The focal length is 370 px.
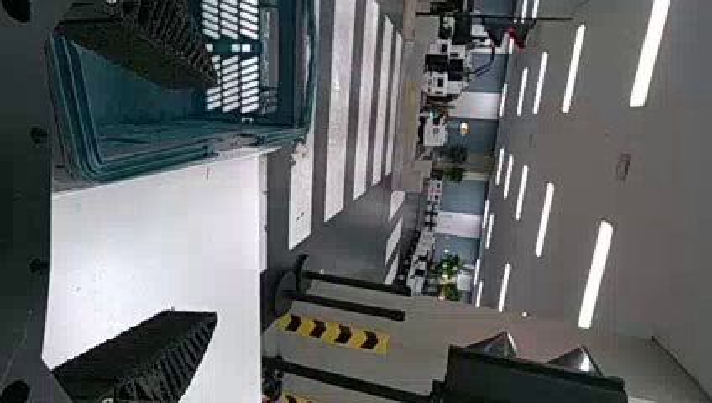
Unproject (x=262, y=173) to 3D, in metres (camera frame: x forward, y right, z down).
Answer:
(2.180, -0.558, -0.156)

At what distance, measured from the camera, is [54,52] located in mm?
159

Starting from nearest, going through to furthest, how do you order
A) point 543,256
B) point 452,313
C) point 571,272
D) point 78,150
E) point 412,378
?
point 78,150 → point 412,378 → point 452,313 → point 571,272 → point 543,256

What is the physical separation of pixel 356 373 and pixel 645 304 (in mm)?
2345

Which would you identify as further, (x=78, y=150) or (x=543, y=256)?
(x=543, y=256)

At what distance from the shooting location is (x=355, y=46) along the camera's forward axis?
358.5 cm

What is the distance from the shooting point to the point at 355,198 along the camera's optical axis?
437.4 centimetres

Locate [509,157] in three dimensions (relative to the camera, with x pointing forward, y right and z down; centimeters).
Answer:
(1051.3, 444.2, -124.3)

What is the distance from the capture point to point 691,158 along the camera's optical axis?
8.410 feet

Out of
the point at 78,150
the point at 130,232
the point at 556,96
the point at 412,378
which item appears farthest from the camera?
the point at 556,96

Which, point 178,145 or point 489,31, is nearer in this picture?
point 178,145

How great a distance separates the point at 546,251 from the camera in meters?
5.71

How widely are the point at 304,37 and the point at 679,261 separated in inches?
126.11

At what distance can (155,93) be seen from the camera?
41.4 centimetres

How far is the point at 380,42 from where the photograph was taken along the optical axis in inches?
177.32

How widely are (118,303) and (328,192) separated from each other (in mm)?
2988

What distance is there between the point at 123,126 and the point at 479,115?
1304.7cm

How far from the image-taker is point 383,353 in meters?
2.43

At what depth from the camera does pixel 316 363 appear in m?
2.64

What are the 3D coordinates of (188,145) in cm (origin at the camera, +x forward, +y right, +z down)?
(25.3, -11.7, -3.8)

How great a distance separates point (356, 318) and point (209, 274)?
2.31 metres

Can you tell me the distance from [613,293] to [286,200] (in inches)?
123.77
